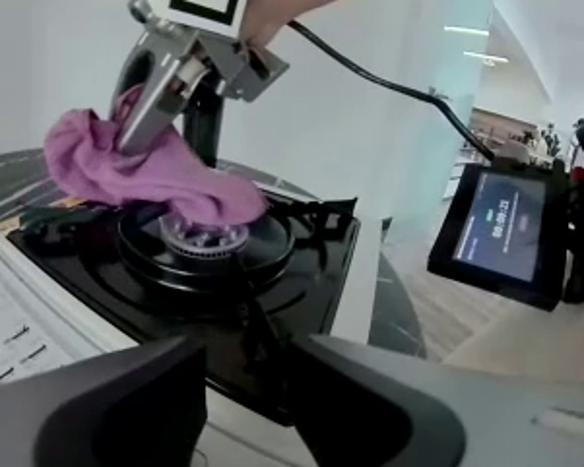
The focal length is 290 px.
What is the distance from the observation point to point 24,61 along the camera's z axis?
1.662 ft

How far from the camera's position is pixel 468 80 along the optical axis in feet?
6.383

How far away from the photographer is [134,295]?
14.6 cm

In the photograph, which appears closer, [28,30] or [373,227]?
[373,227]

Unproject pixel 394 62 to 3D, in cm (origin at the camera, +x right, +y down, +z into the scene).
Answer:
(57.6, -89.0, 138.6)

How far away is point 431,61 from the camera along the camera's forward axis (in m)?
1.570

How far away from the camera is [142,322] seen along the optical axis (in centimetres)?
13.3

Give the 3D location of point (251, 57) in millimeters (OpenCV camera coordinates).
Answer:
(-35, -165, 242)

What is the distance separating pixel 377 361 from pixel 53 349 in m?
0.130

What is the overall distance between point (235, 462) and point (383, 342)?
0.214m

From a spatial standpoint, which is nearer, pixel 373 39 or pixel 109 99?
pixel 109 99

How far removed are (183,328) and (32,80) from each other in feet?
2.957

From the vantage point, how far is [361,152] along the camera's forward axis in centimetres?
157.5

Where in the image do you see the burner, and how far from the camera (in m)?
[196,249], 0.197 m

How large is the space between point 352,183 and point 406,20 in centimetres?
94.4

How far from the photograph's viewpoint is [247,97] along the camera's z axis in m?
0.266

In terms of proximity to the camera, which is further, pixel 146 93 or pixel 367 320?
pixel 146 93

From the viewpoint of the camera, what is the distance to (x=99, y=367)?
7.6cm
